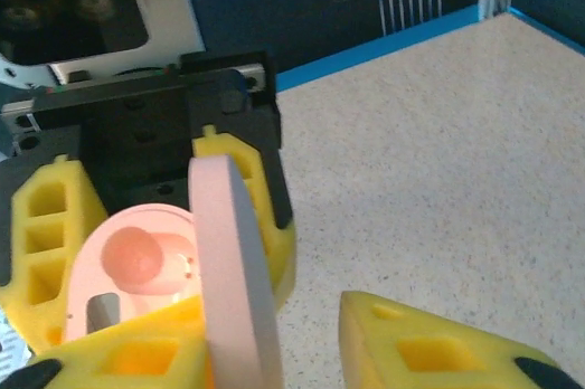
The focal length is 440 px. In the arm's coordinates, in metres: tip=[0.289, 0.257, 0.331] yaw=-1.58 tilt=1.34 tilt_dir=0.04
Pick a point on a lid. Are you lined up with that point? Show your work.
Lid: at (237, 293)
Going straight down, the gripper lands at: (284, 313)
Gap right in the image: about -0.003 m
Gap up in the image: about -0.009 m (as if seen from straight overhead; perspective puts the point's pixel above the landing spot)
Image right, in the arm's axes = (cos(yaw), sin(yaw)) = (cos(-1.58), sin(-1.58)) = (-0.009, -1.000)
Image up, in the arm's axes = (-sin(yaw), cos(yaw)) = (1.000, -0.009)
Move = gap right * image right + gap up * image up = -0.003 * (-0.009, -1.000) + (-0.009) * (1.000, -0.009) = (-0.009, 0.003) m
New position = tip + move = (0.289, 0.257) + (-0.009, 0.003) = (0.280, 0.260) m
Length of the move = sqrt((-0.009)^2 + 0.003^2) = 0.009 m
Lined up (within 0.02 m)? 0.009 < 0.02, so yes
